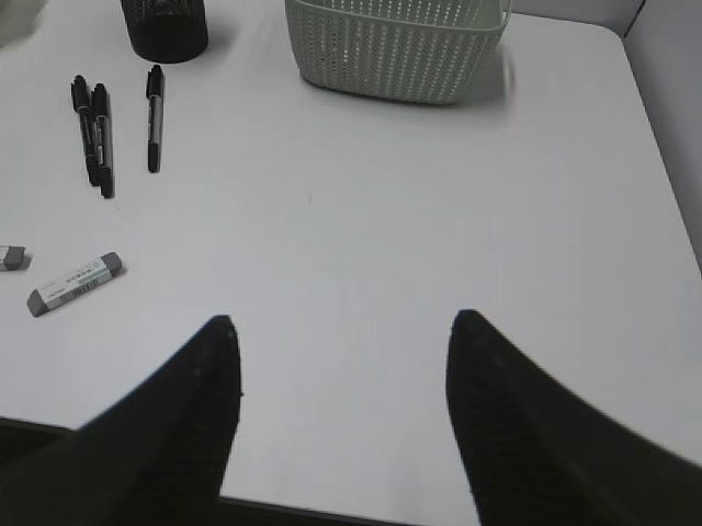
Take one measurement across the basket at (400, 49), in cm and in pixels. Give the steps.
Real size ≈ 17.9 cm
Opposite edges: (293, 52), (491, 52)
Size in the image = 491 − 293 = 198 px
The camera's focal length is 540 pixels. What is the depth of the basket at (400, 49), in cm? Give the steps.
Distance from the camera = focal length × real size / size in the image = 540 × 17.9 / 198 = 48.8 cm
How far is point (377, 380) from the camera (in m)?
0.348
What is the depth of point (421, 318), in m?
0.378
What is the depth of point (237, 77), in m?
0.523
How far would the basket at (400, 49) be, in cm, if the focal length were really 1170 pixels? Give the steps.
Distance from the camera = focal length × real size / size in the image = 1170 × 17.9 / 198 = 105.8 cm
